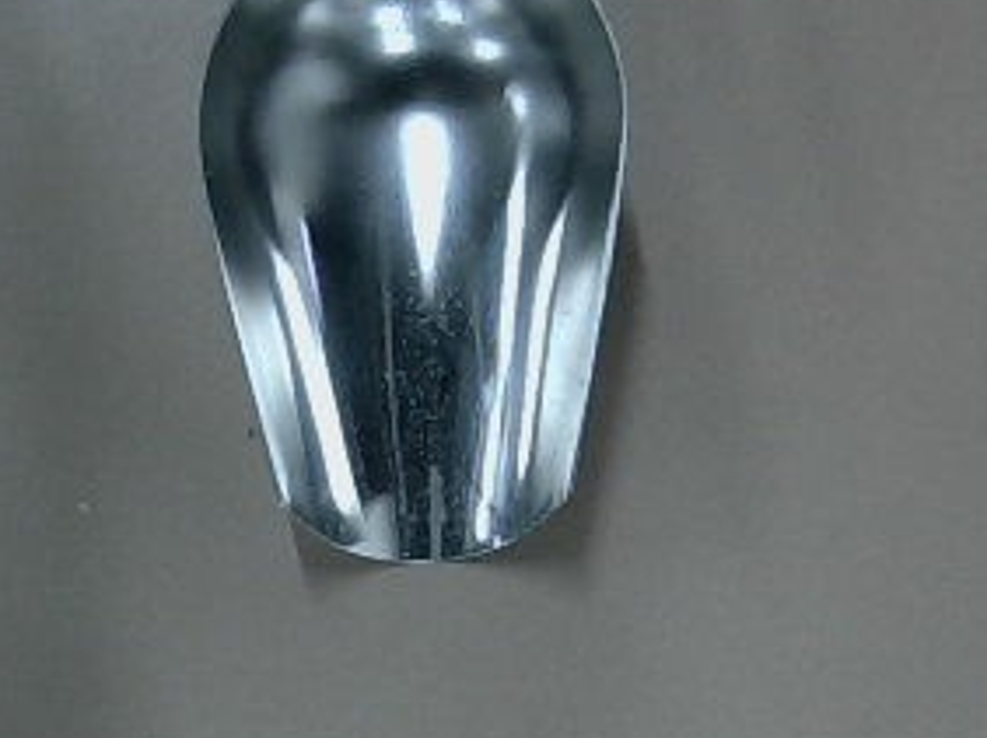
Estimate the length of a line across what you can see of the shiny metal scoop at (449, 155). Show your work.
Real span ≈ 9.4 cm
Edge pixels: (204, 155), (621, 155)
Span in pixels = 621 - 204 = 417 px
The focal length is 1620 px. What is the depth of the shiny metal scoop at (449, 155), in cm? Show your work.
Depth = focal length × real span / span in pixels = 1620 × 9.4 / 417 = 36.5 cm
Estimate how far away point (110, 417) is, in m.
0.405
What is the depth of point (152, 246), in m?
0.407
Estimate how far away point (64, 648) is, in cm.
40.3
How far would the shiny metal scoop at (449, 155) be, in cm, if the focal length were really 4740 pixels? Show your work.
Depth = focal length × real span / span in pixels = 4740 × 9.4 / 417 = 106.8 cm
